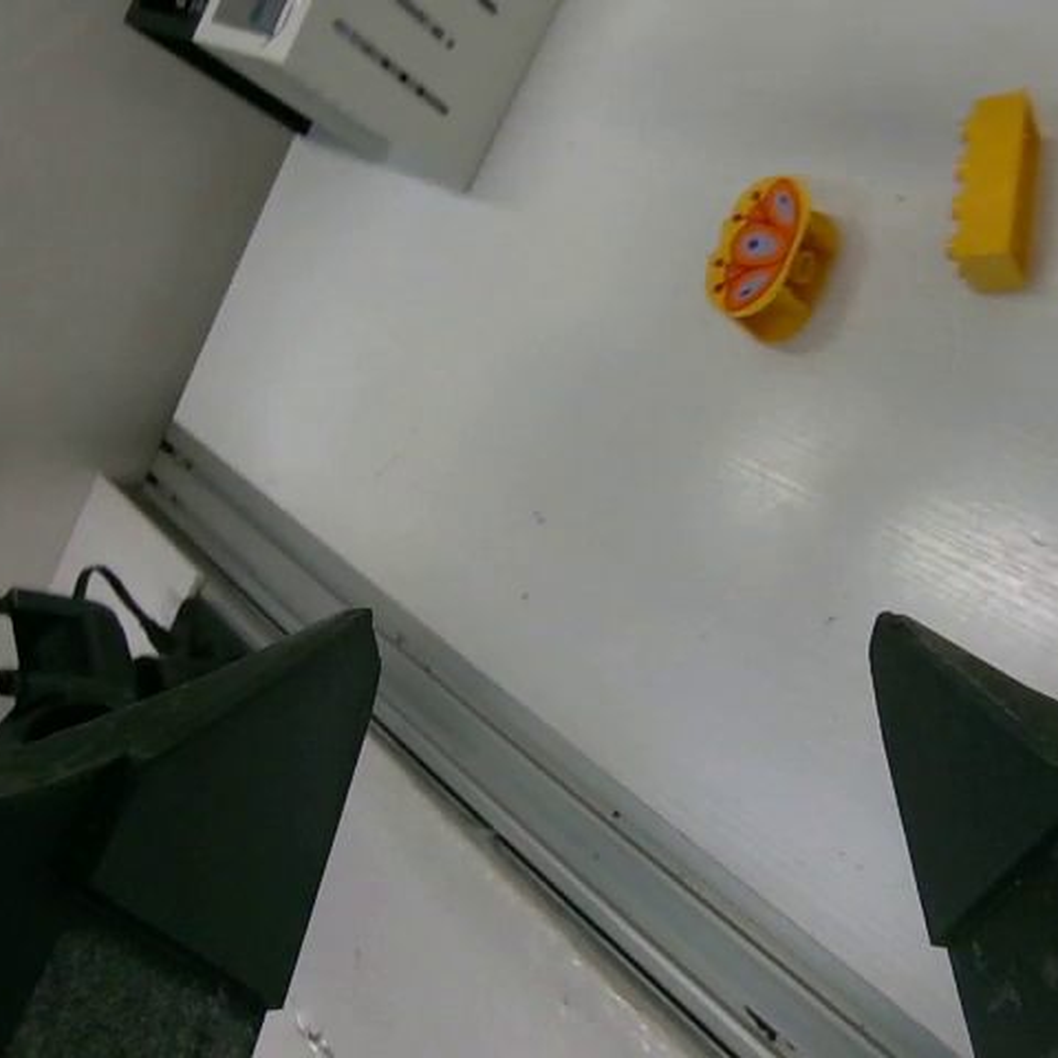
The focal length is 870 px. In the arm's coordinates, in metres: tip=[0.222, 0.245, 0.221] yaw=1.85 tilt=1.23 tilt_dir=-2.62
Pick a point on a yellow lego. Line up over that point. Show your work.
Yellow lego: at (995, 208)
Going straight down, the gripper lands at: (958, 706)
Offset right in the image ≈ 0.040 m
Offset up in the image ≈ 0.171 m
Image right, in the arm's axes = (cos(yaw), sin(yaw)) = (cos(1.85), sin(1.85)) = (-0.276, 0.961)
Image up, in the arm's axes = (-sin(yaw), cos(yaw)) = (-0.961, -0.276)
Move = offset right × image right + offset up × image up = 0.040 × (-0.276, 0.961) + 0.171 × (-0.961, -0.276) = (-0.175, -0.009) m
New position = tip + move = (0.222, 0.245) + (-0.175, -0.009) = (0.047, 0.236) m
Length of the move = √((-0.175)² + (-0.009)²) = 0.175 m
Already lined up (within 0.02 m)? 0.175 ≥ 0.02, so no
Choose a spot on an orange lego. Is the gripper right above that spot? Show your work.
Orange lego: at (770, 265)
Going straight down, the gripper lands at: (958, 706)
Offset right in the image ≈ -0.049 m
Offset up in the image ≈ 0.177 m
Image right, in the arm's axes = (cos(yaw), sin(yaw)) = (cos(1.85), sin(1.85)) = (-0.276, 0.961)
Image up, in the arm's axes = (-sin(yaw), cos(yaw)) = (-0.961, -0.276)
Move = offset right × image right + offset up × image up = -0.049 × (-0.276, 0.961) + 0.177 × (-0.961, -0.276) = (-0.157, -0.096) m
New position = tip + move = (0.222, 0.245) + (-0.157, -0.096) = (0.065, 0.149) m
Length of the move = √((-0.157)² + (-0.096)²) = 0.184 m
Lined up (within 0.02 m)? 0.184 ≥ 0.02, so no
